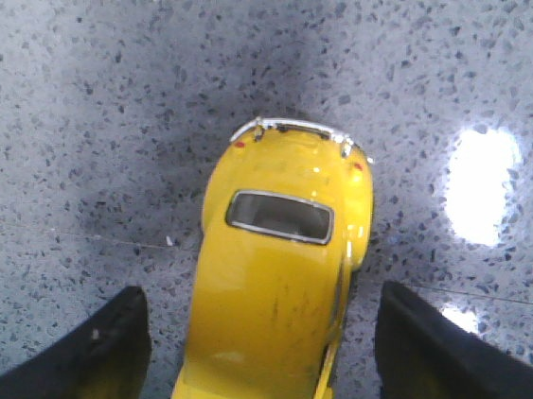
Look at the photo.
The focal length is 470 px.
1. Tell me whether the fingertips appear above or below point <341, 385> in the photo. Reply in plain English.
The fingertips appear above point <341, 385> in the photo.
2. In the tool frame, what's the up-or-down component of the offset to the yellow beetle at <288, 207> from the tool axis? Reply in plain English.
Should be 0.035m up.
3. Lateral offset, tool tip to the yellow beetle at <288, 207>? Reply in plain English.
My estimate is 0.007m to the right.
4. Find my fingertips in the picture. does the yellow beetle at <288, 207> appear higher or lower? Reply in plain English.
The yellow beetle at <288, 207> is higher in the picture.
